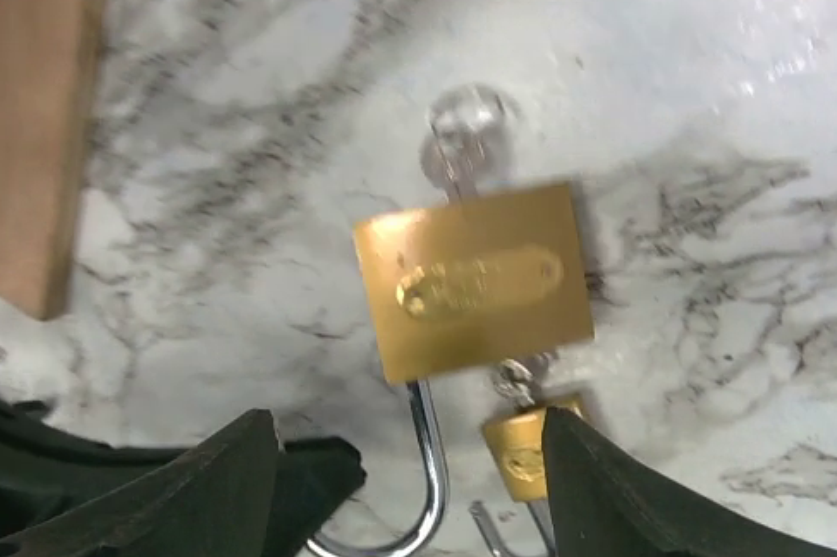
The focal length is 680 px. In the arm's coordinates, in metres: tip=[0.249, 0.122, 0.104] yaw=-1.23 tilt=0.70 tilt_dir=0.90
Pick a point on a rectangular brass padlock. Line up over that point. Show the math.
Rectangular brass padlock: pixel (475, 281)
Going straight down, the gripper lands at: (496, 347)
Error right in the picture ~ -0.007 m
Error up in the picture ~ 0.020 m
Picture right, in the arm's axes = (cos(yaw), sin(yaw)) = (cos(-1.23), sin(-1.23)) = (0.334, -0.942)
Picture up, in the arm's axes = (-sin(yaw), cos(yaw)) = (0.942, 0.334)
Move = error right * picture right + error up * picture up = -0.007 * (0.334, -0.942) + 0.020 * (0.942, 0.334) = (0.017, 0.013) m
Goal = tip + move = (0.249, 0.122) + (0.017, 0.013) = (0.266, 0.135) m
Distance to move = sqrt(0.017**2 + 0.013**2) = 0.021 m
Lined up before moving (within 0.02 m)? 0.021 >= 0.02, so no
